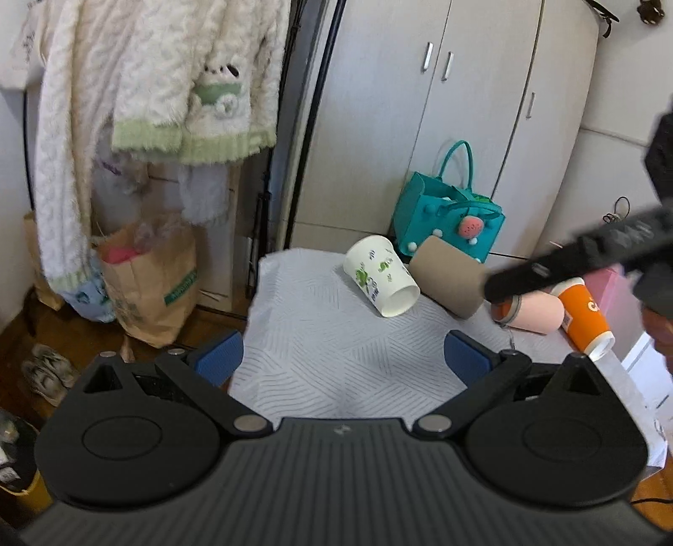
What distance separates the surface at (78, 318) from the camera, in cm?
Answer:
91.1 centimeters from the camera.
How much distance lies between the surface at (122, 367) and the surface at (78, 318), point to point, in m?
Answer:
Straight line: 1.313 meters.
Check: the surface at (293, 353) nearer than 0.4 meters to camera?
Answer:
yes
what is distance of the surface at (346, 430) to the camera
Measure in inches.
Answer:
Maybe 2.3 inches.
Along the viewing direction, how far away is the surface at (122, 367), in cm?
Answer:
7.2 centimeters or so.
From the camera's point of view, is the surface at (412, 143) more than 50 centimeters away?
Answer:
yes
